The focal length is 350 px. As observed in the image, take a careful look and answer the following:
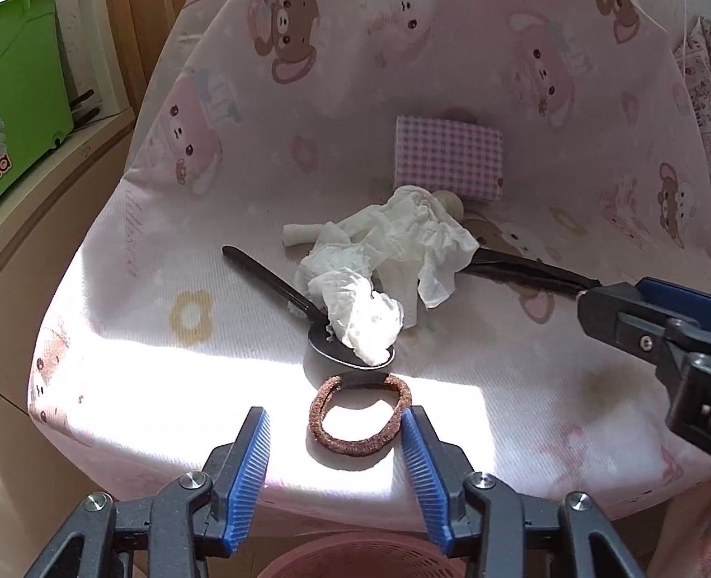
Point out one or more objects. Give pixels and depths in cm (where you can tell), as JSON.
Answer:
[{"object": "pink gingham box", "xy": [447, 156], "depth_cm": 20.6}, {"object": "brown glitter hair tie", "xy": [361, 414]}, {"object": "black spoon", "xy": [268, 279], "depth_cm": 16.7}, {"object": "pink bear-print seat cover", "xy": [234, 187], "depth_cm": 20.8}]

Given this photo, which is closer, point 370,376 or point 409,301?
point 370,376

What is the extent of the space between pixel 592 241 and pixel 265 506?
271 mm

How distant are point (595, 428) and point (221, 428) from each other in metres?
0.165

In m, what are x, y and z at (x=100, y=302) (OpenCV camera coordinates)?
(-0.137, 0.004, 0.149)

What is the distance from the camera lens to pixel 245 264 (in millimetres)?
176

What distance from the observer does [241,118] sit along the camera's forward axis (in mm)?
203

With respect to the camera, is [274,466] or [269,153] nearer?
[274,466]

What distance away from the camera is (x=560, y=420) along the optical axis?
12.4cm

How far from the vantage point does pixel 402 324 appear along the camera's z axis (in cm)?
15.3

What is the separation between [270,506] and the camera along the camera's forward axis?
112 millimetres

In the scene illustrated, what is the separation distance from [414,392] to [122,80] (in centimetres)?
57.9

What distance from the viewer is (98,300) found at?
0.487ft

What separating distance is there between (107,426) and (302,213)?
16.4 cm

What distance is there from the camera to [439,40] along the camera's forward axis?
18.8cm

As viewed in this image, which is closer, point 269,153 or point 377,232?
point 377,232

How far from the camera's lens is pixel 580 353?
0.149 metres

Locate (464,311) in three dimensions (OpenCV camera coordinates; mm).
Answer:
(54, 10, 165)
